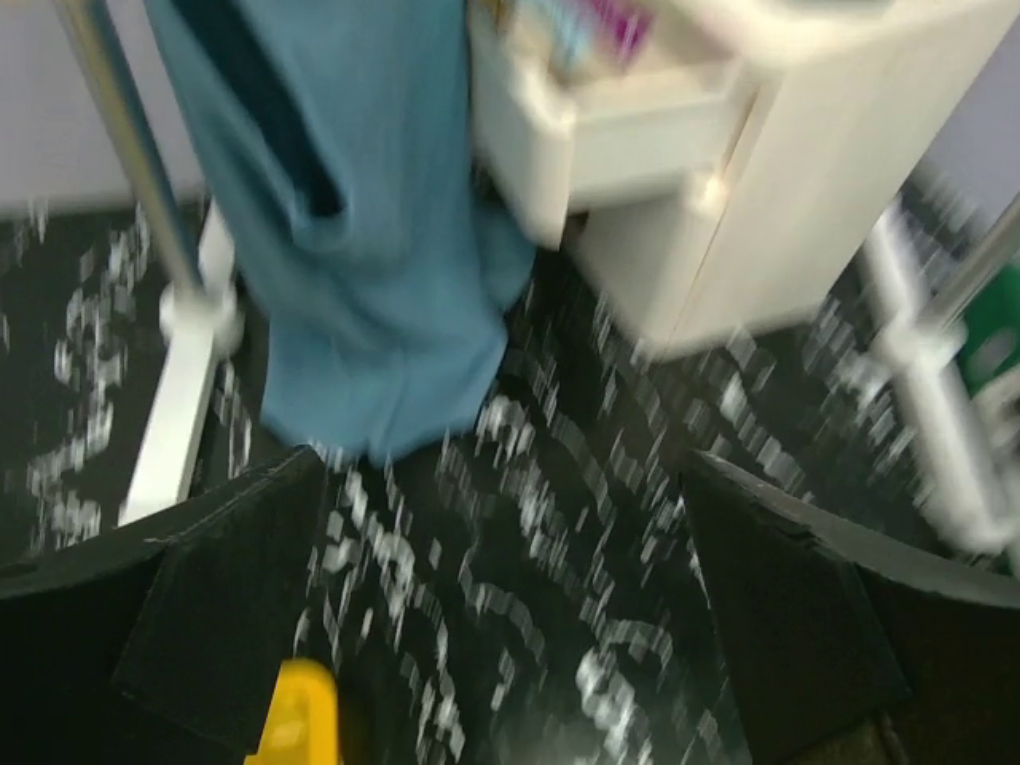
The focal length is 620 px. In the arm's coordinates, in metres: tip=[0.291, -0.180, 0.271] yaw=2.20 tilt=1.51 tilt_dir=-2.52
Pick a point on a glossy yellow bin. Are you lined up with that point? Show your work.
Glossy yellow bin: pixel (298, 705)
Where the gripper would land if lowered straight down: (470, 691)
Offset right in the picture ≈ -0.085 m
Offset up in the picture ≈ -0.018 m
Picture right, in the arm's axes = (cos(yaw), sin(yaw)) = (cos(2.20), sin(2.20)) = (-0.589, 0.808)
Picture up, in the arm's axes = (-sin(yaw), cos(yaw)) = (-0.808, -0.589)
Move = offset right × picture right + offset up × picture up = -0.085 × (-0.589, 0.808) + (-0.018) × (-0.808, -0.589) = (0.065, -0.058) m
Target = tip + move = (0.291, -0.180) + (0.065, -0.058) = (0.356, -0.238) m
Length of the move = √(0.065² + (-0.058)²) = 0.087 m
Lined up (within 0.02 m)? 0.087 ≥ 0.02, so no
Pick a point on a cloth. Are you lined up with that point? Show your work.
Cloth: pixel (324, 107)
Where the gripper would land if lowered straight down: (470, 691)
Offset right in the picture ≈ -0.082 m
Offset up in the picture ≈ 0.191 m
Picture right, in the arm's axes = (cos(yaw), sin(yaw)) = (cos(2.20), sin(2.20)) = (-0.589, 0.808)
Picture up, in the arm's axes = (-sin(yaw), cos(yaw)) = (-0.808, -0.589)
Move = offset right × picture right + offset up × picture up = -0.082 × (-0.589, 0.808) + 0.191 × (-0.808, -0.589) = (-0.106, -0.179) m
Target = tip + move = (0.291, -0.180) + (-0.106, -0.179) = (0.185, -0.359) m
Length of the move = √((-0.106)² + (-0.179)²) = 0.208 m
Lined up (within 0.02 m)? 0.208 ≥ 0.02, so no
